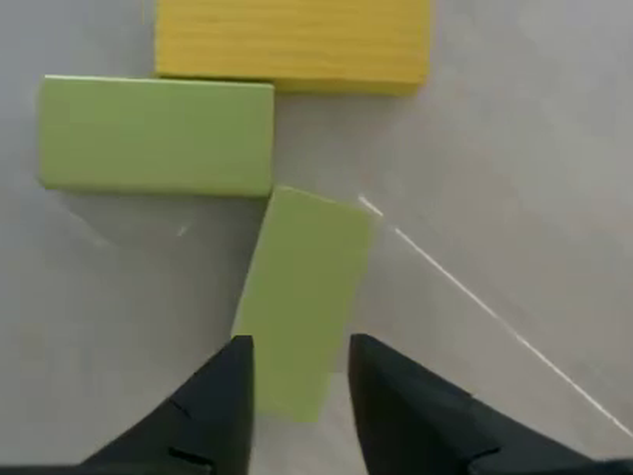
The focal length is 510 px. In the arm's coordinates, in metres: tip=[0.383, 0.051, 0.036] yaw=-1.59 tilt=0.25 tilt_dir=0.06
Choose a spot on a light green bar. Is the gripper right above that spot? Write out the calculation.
Light green bar: at (306, 295)
Spot straight below the gripper: (307, 338)
Error right in the image ≈ 0.000 m
Error up in the image ≈ 0.012 m
Image right, in the arm's axes = (cos(yaw), sin(yaw)) = (cos(-1.59), sin(-1.59)) = (-0.019, -1.000)
Image up, in the arm's axes = (-sin(yaw), cos(yaw)) = (1.000, -0.019)
Move = error right * image right + error up * image up = 0.000 * (-0.019, -1.000) + 0.012 * (1.000, -0.019) = (0.012, 0.000) m
Goal = tip + move = (0.383, 0.051) + (0.012, 0.000) = (0.395, 0.051) m
Distance to move = sqrt(0.012^2 + 0.000^2) = 0.012 m
Lined up (within 0.02 m)? 0.012 < 0.02, so yes
